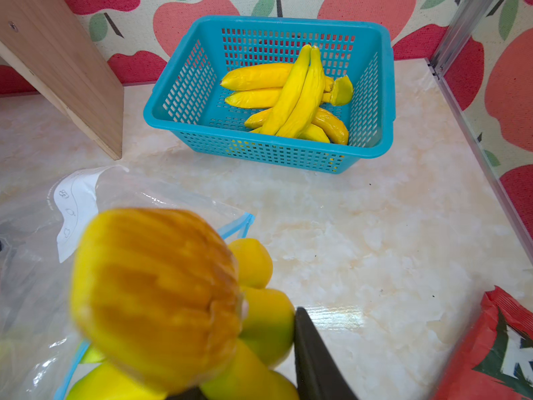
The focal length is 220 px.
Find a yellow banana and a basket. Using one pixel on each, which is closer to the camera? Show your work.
Yellow banana: pixel (291, 91), depth ≈ 38.4 cm
Basket: pixel (224, 44), depth ≈ 46.1 cm
Depths: 38.4 < 46.1
Answer: yellow banana
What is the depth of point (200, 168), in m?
0.420
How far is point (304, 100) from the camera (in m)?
0.378
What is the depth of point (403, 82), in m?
0.480
